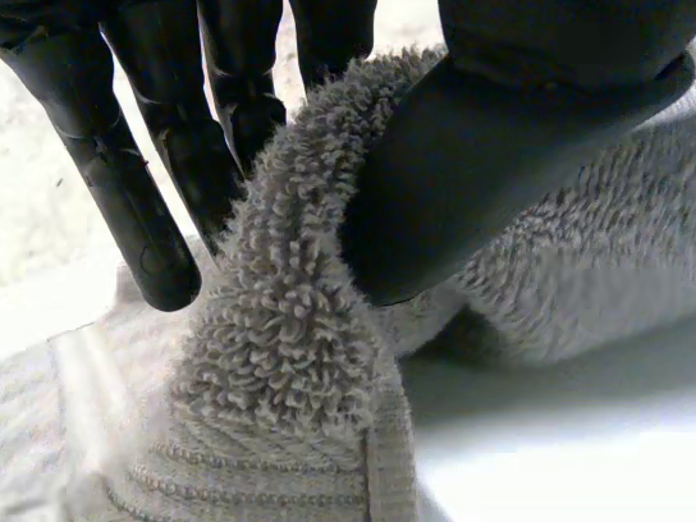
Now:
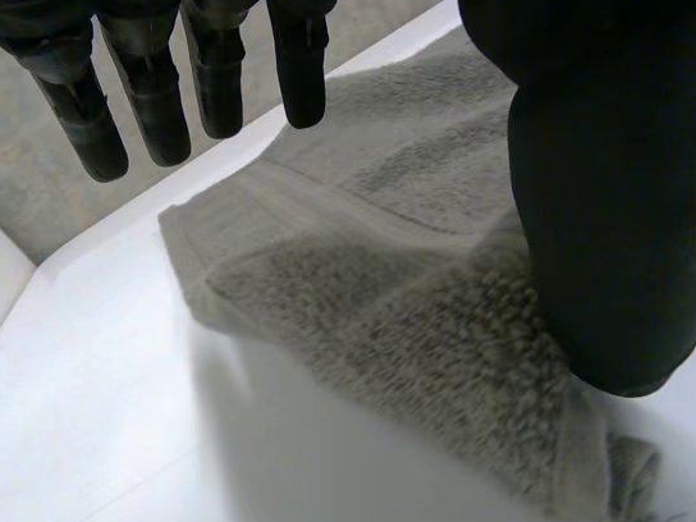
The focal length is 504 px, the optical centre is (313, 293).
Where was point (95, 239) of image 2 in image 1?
out of view
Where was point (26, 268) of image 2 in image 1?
out of view
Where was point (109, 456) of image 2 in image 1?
out of view
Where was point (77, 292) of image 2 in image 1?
out of view
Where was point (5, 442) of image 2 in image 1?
out of view
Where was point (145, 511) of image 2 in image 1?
out of view
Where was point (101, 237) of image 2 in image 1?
out of view
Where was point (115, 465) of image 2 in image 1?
out of view
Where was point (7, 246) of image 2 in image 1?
out of view
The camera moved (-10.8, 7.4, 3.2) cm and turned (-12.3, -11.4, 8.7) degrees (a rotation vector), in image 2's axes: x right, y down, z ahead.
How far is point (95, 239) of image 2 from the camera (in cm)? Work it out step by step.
In image 1: out of view, so can't triangulate
Depth ≈ 57.2 cm
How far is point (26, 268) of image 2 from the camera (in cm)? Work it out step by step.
In image 1: out of view, so can't triangulate
Depth ≈ 60.5 cm
